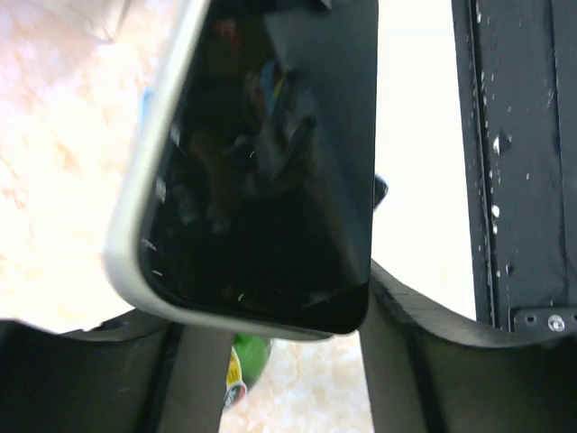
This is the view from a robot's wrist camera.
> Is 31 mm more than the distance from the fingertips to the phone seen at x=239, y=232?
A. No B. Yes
A
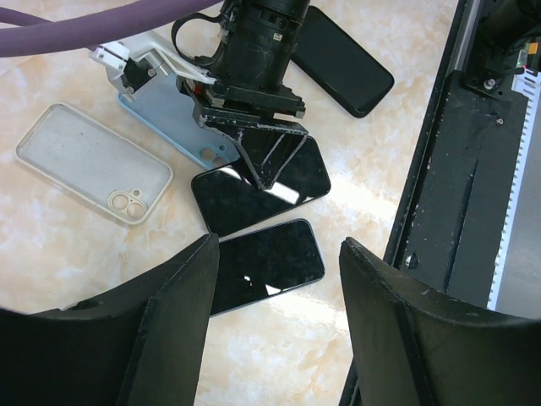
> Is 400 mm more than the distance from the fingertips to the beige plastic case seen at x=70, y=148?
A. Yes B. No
A
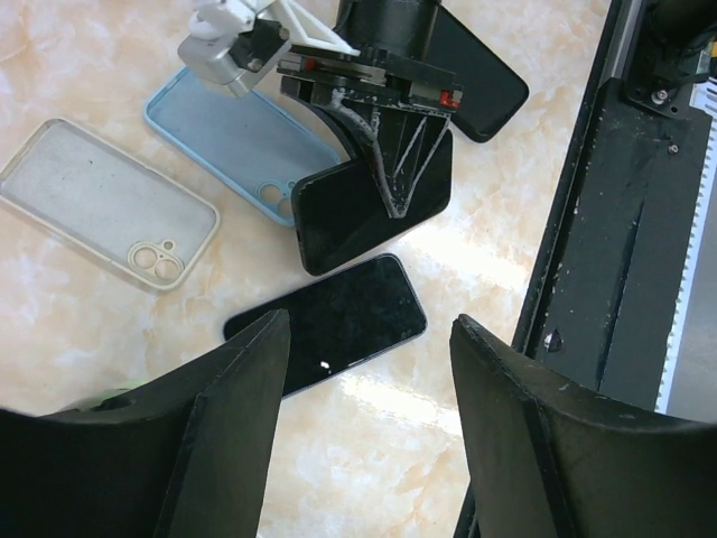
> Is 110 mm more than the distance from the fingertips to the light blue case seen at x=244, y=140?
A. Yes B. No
B
